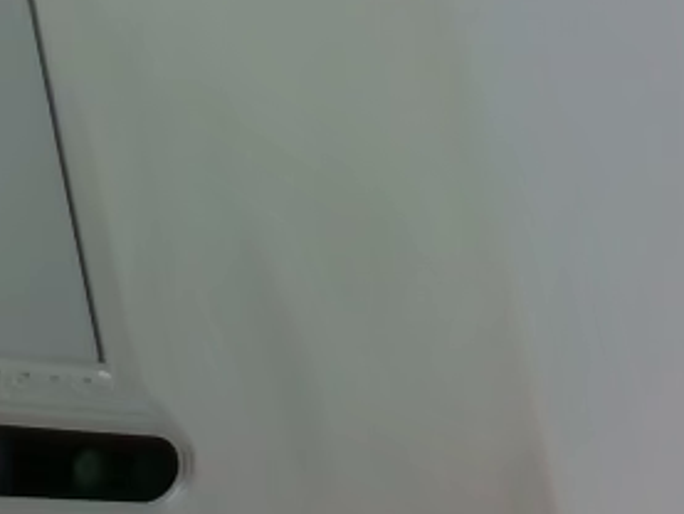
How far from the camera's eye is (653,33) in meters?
0.680

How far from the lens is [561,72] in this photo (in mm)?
749

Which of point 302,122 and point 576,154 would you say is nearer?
point 576,154

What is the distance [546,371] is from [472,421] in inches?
16.22

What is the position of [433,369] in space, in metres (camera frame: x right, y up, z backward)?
(0.075, -0.093, -1.260)

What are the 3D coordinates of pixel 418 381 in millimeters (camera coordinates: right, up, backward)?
(64, -106, -1284)

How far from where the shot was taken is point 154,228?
5.895 ft

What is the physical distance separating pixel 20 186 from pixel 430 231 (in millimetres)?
968

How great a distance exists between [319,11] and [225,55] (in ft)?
0.722

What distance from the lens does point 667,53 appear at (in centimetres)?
67.4

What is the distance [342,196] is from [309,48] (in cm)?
13.9

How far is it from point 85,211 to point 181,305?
333 millimetres

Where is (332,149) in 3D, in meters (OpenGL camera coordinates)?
(-0.009, 0.097, -1.353)

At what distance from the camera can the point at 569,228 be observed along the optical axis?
0.768 m

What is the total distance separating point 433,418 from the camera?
1.273m

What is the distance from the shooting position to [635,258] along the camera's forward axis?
0.723m

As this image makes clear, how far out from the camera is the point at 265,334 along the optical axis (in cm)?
155.7

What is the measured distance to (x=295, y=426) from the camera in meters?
1.526

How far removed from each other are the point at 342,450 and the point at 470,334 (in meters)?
0.290
